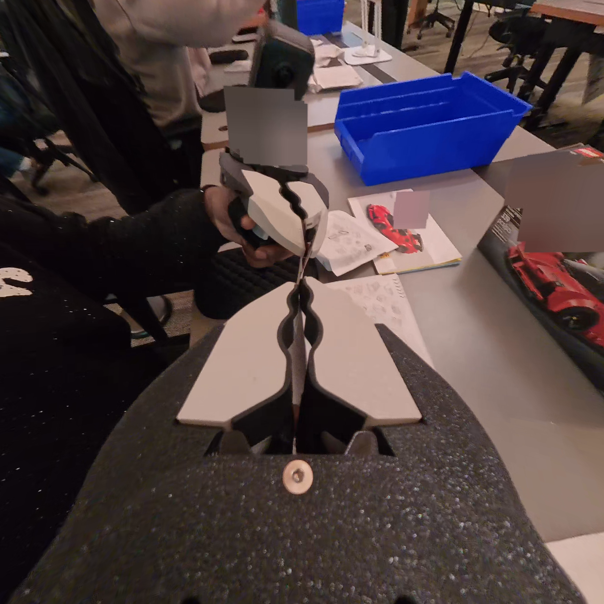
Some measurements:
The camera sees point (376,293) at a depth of 33.6 cm.
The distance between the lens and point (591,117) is 198.9 cm.
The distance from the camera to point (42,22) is 64.2 cm.
